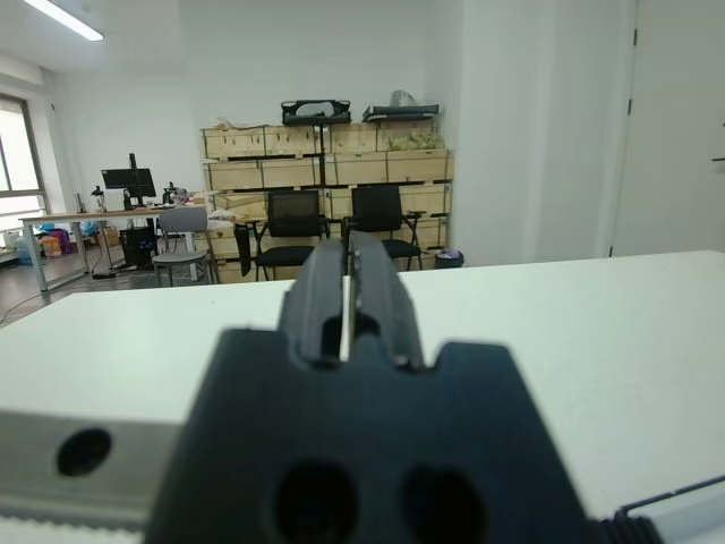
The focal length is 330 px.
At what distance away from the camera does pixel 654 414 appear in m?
0.261

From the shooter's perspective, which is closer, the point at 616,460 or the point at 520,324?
the point at 616,460

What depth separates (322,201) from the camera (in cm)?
262.2

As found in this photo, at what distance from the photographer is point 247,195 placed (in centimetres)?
268.4

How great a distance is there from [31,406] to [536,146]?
2.822 meters

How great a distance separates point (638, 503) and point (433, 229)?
270.9 centimetres

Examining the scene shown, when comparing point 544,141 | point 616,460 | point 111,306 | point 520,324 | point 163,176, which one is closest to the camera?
point 616,460

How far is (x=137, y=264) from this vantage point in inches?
118.10

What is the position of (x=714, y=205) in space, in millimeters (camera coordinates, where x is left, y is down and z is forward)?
(-1914, -350, 1652)

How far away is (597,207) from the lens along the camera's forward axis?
238.9cm

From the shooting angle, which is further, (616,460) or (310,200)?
(310,200)

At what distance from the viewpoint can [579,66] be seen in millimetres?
2184

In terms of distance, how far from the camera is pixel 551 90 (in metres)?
2.241

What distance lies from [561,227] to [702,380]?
2.550m

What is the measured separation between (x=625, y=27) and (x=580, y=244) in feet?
4.720

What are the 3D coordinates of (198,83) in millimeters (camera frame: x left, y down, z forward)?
(1211, -1602, 2806)

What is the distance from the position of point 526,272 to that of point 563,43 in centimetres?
236.8

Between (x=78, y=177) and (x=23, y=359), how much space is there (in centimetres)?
439.4

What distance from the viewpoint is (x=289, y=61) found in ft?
9.074

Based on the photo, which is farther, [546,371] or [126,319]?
[126,319]

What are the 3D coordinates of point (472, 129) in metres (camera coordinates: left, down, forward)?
(-0.921, -1.019, 2.366)

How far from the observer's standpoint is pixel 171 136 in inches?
141.23

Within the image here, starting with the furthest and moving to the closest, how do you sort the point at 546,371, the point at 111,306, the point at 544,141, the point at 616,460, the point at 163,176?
the point at 163,176
the point at 544,141
the point at 111,306
the point at 546,371
the point at 616,460
